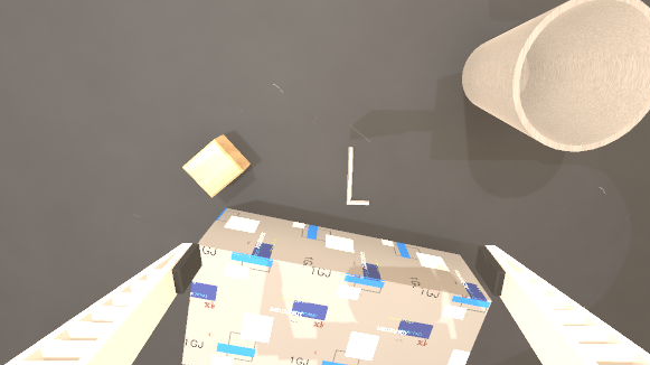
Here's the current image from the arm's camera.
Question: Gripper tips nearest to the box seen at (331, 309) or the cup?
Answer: The box

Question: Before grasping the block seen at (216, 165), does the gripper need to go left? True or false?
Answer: True

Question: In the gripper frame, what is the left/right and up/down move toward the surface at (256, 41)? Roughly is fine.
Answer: 56 mm to the left, then 76 mm up

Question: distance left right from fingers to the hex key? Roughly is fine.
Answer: 9 mm to the right

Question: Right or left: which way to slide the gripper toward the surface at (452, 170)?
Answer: Right

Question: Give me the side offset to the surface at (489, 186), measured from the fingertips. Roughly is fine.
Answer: 116 mm to the right

